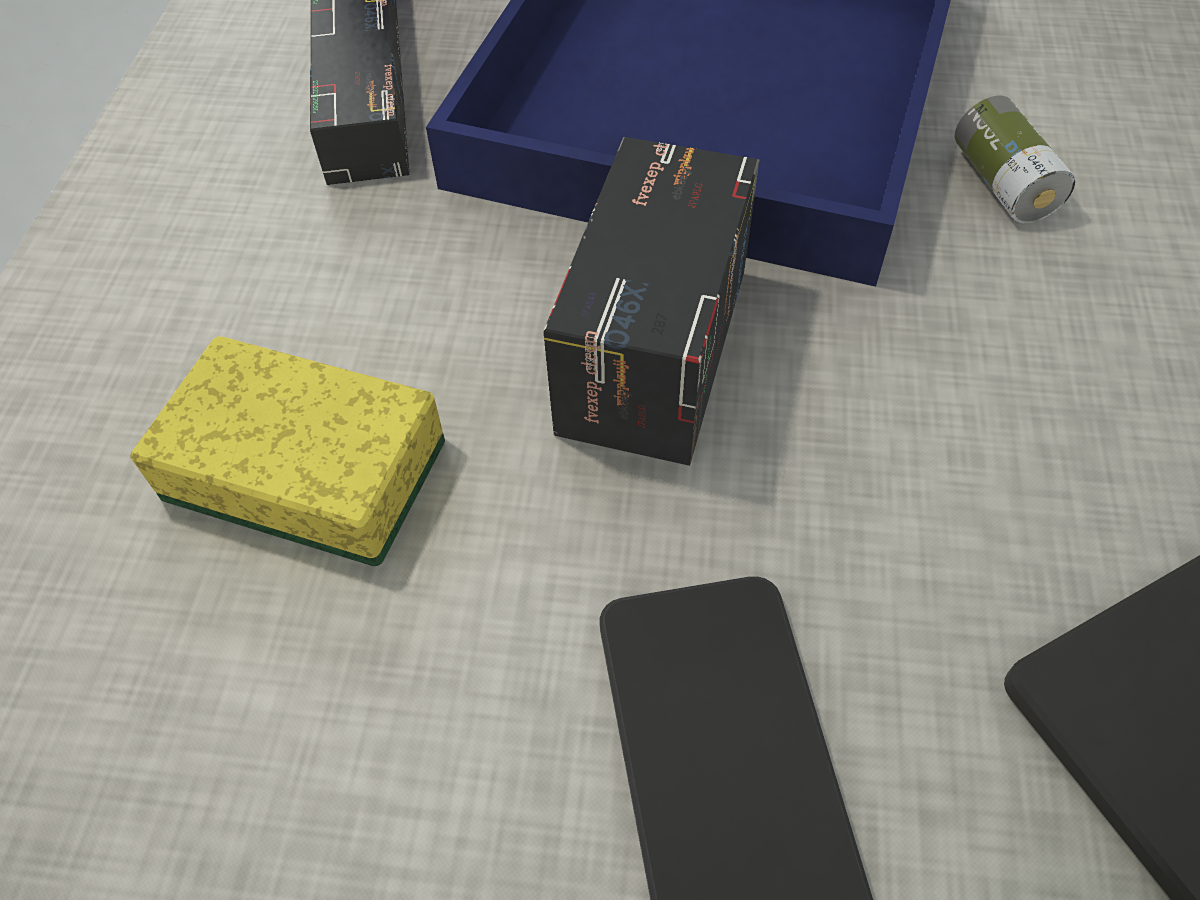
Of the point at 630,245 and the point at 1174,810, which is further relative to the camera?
the point at 630,245

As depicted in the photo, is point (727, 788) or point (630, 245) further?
point (630, 245)

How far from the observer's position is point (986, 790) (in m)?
0.36

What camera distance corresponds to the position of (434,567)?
1.352ft

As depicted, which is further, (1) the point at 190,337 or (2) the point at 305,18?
(2) the point at 305,18

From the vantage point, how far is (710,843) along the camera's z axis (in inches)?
13.45

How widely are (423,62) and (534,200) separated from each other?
147 millimetres

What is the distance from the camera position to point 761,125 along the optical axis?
1.835 ft

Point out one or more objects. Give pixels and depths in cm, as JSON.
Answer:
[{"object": "sponge", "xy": [293, 449], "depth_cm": 40.5}]

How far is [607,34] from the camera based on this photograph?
24.00 inches

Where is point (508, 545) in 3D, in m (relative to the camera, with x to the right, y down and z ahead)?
(-0.038, 0.039, 0.417)

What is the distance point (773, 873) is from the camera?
1.102ft

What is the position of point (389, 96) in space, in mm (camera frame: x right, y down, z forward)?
(-109, -183, 527)

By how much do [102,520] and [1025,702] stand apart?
373 mm

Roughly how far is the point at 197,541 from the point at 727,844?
0.24 meters

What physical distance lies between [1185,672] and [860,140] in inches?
12.44

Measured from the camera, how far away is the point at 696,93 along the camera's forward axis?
22.69 inches

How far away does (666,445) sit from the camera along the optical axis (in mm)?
429
